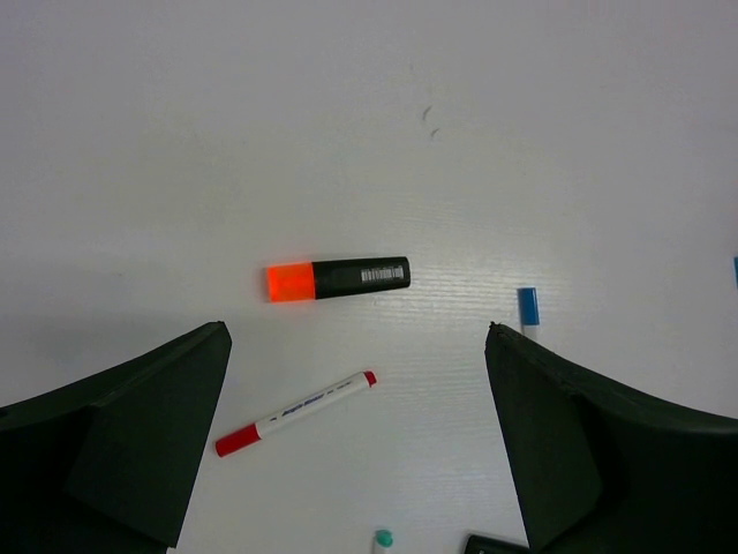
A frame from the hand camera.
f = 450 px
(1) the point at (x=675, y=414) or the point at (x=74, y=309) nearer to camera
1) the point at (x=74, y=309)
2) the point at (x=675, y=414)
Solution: 2
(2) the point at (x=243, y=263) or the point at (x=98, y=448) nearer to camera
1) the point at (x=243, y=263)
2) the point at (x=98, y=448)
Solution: 2
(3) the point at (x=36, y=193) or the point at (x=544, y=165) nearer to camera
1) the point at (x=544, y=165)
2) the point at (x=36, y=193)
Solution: 2
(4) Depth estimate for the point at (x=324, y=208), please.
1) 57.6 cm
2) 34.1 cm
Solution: 2
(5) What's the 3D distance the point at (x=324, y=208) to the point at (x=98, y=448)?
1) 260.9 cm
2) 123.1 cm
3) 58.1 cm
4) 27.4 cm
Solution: 4
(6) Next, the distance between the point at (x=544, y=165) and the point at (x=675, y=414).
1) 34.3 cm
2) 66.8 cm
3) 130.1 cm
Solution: 1
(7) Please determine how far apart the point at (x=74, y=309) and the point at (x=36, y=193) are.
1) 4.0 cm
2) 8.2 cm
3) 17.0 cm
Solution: 2
